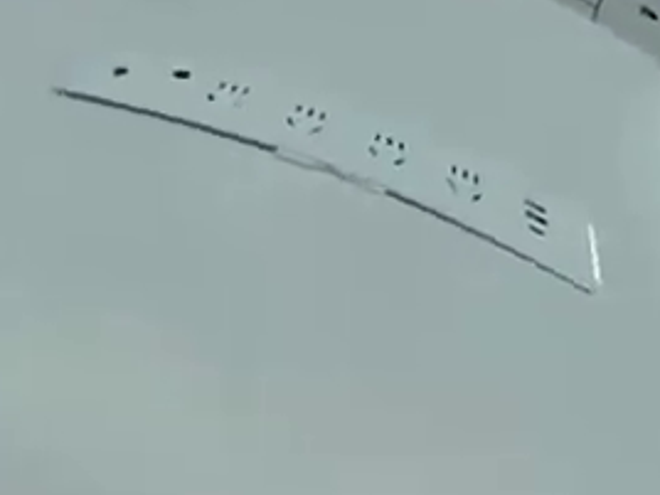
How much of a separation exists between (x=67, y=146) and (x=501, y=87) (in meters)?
0.290

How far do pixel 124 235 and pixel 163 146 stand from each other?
58 mm

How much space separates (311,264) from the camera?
19.8cm

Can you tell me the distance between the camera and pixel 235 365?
16.2cm

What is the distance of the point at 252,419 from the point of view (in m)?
0.151

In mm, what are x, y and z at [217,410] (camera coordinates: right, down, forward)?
(-33, 49, 150)

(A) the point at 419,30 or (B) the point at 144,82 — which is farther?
(A) the point at 419,30

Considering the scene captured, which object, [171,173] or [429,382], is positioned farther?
[171,173]

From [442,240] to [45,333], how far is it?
0.164 m

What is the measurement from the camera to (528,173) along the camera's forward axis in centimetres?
28.5

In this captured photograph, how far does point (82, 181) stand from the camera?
0.203 meters

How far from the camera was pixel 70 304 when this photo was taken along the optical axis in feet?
0.530

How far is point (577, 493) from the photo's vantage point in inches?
6.38

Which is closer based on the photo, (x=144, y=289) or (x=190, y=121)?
(x=144, y=289)

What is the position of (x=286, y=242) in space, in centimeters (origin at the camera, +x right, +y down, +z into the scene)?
(-1.7, -0.2, 20.3)

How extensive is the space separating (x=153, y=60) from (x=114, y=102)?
0.049m

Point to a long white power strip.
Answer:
(343,141)

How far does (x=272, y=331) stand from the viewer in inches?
6.86
